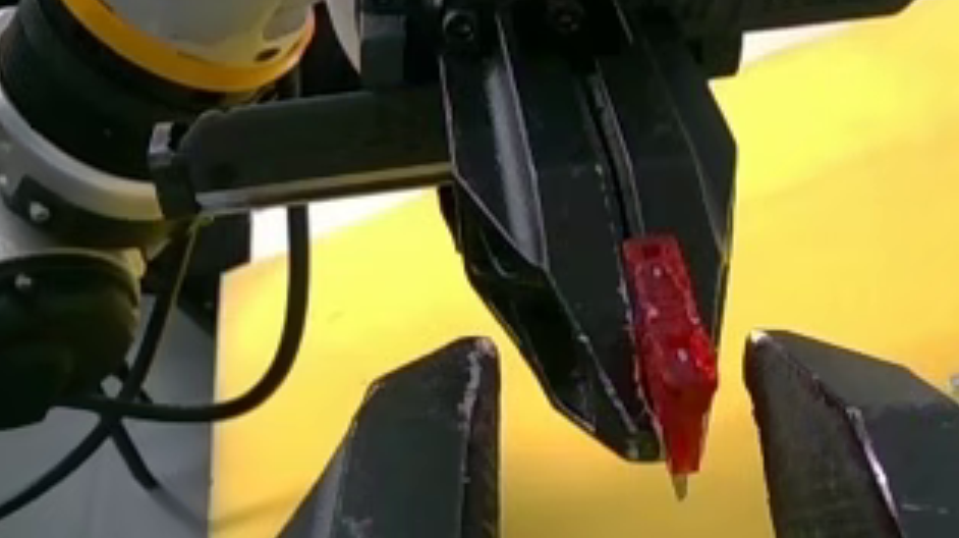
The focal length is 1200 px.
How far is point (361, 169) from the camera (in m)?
0.174
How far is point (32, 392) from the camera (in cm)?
30.9
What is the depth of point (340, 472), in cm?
7.5
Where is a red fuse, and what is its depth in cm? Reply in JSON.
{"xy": [667, 350], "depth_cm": 10.7}
